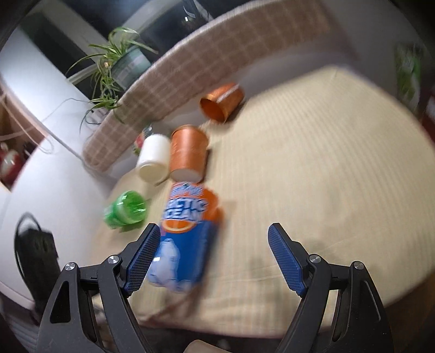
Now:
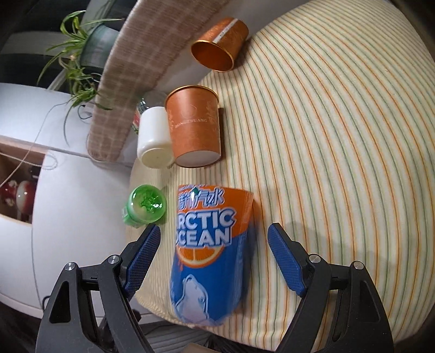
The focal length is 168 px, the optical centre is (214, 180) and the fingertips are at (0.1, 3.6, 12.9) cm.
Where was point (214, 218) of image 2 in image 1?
[194, 202]
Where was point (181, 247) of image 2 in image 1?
[168, 220]
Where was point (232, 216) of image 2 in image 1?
[206, 205]
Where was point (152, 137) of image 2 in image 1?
[152, 156]
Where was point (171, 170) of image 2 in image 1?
[157, 187]
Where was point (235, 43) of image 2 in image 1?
[231, 104]
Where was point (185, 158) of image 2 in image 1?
[177, 173]
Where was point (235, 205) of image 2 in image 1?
[209, 199]
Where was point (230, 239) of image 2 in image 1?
[201, 219]
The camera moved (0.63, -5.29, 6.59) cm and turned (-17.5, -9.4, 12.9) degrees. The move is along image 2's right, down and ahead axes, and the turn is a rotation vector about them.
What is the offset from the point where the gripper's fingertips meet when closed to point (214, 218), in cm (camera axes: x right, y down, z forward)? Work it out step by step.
Match in image 1: (194, 202)
Lens distortion: small
Without the rotation = (194, 202) rotated by (17.5, 9.4, -12.9) degrees = (221, 151)
Shift in y = 151 - 218 = -67 px
Pixels from centre = 151 - 180 = -29 px
Depth = (focal length × move down - pixels from centre × move ahead) / shift = (168 × (-5.29) - (-29) × 6.59) / (-67) = (-888.72 - (-191.11)) / (-67) = -697.61 / (-67) = 10.4 cm
Right of the camera = (x - centre x) × depth / focal length = (214 - 214) × 10.4 / 168 = 0.0 cm
Down from the camera = (y - centre y) × depth / focal length = (218 - 180) × 10.4 / 168 = 2.4 cm
From the fingertips = (right, down, depth) - fingertips = (0.0, 2.4, 10.4) - (0.1, 3.6, 12.9) = (-0.1, -1.2, -2.5) cm
Would the fingertips close on that exact spot? no
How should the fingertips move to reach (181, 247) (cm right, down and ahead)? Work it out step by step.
Match in image 1: (168, 220)
Lens distortion: small
Without the rotation = (168, 220) rotated by (17.5, 9.4, -12.9) degrees = (201, 174)
Shift in y = 174 - 247 = -73 px
Pixels from centre = 174 - 180 = -6 px
Depth = (focal length × move down - pixels from centre × move ahead) / shift = (168 × (-5.29) - (-6) × 6.59) / (-73) = (-888.72 - (-39.54)) / (-73) = -849.18 / (-73) = 11.6 cm
Right of the camera ≈ -2.4 cm
Down from the camera ≈ 5.0 cm
From the fingertips = (right, down, depth) - fingertips = (-2.4, 5.0, 11.6) - (0.1, 3.6, 12.9) = (-2.5, 1.4, -1.3) cm
Would the fingertips close on that exact spot? maybe
